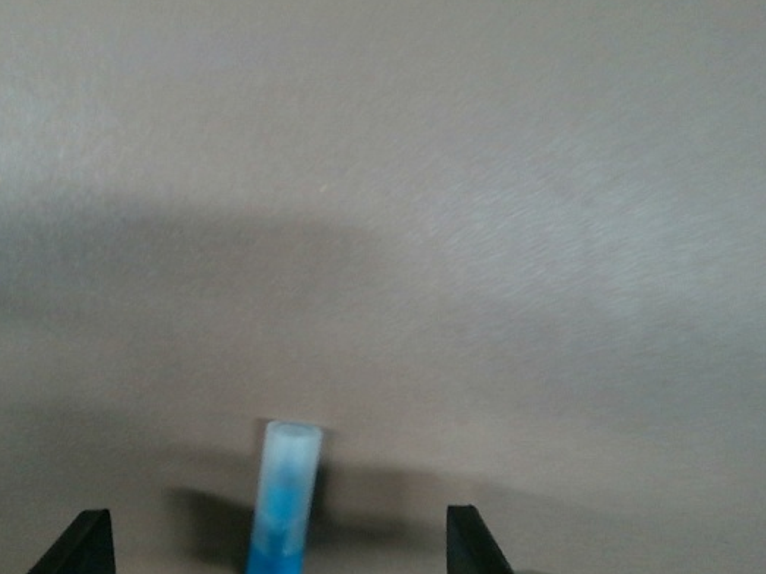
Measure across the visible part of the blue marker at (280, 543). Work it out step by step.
Physical span ~ 1.4 cm
Edge pixels: (252, 539), (303, 547)
Apparent span = sqrt((303 - 252)**2 + (547 - 539)**2) = 52 px
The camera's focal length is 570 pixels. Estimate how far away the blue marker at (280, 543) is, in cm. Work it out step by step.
Distance = focal length * physical span / apparent span = 570 * 1.4 / 52 = 15.3 cm
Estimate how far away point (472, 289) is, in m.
0.16
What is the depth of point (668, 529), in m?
0.17
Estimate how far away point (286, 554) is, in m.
0.16
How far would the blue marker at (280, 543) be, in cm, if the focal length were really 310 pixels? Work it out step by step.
Distance = focal length * physical span / apparent span = 310 * 1.4 / 52 = 8.3 cm
